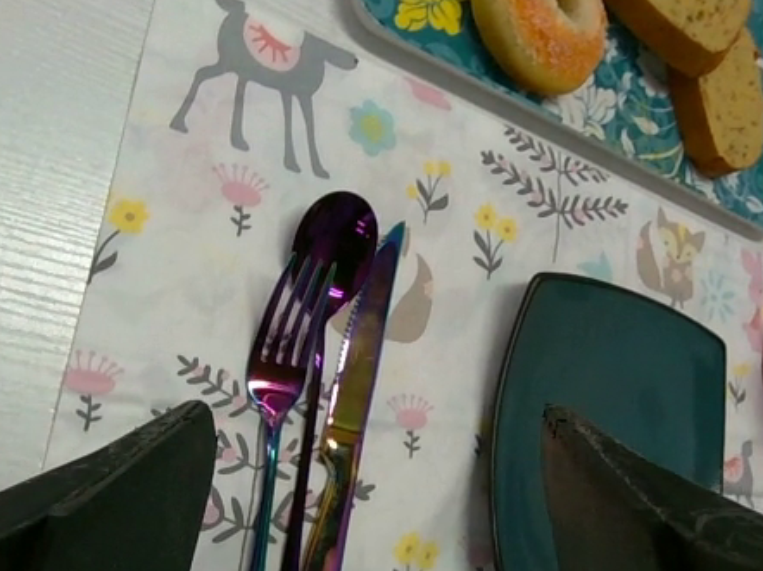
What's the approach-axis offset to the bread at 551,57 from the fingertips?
26 cm.
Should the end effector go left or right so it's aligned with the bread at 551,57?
Right.
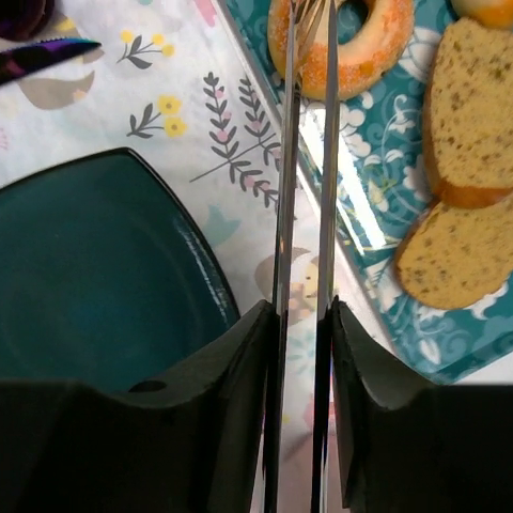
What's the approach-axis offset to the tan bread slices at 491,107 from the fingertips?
16 cm.
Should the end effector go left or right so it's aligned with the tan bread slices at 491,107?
Right.
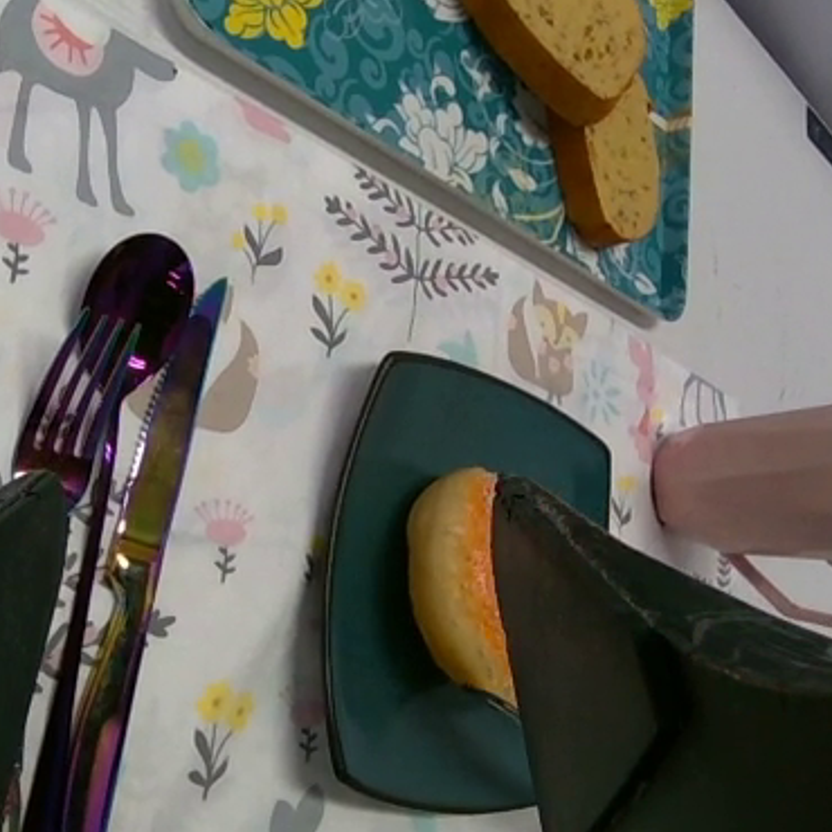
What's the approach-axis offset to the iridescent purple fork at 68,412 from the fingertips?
9 cm.
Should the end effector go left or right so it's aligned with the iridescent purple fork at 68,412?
Left.
